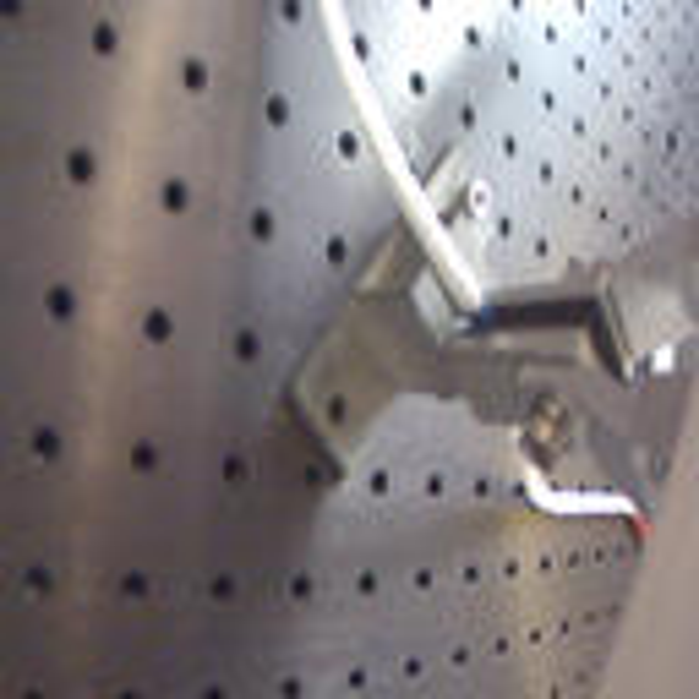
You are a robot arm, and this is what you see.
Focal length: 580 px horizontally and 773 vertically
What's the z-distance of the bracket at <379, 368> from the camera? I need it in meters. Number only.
0.167
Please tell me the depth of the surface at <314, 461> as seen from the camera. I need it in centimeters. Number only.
15.8
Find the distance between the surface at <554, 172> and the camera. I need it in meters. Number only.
0.223
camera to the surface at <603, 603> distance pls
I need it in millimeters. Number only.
261
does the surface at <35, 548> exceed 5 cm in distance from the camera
yes
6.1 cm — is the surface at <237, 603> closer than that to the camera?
no
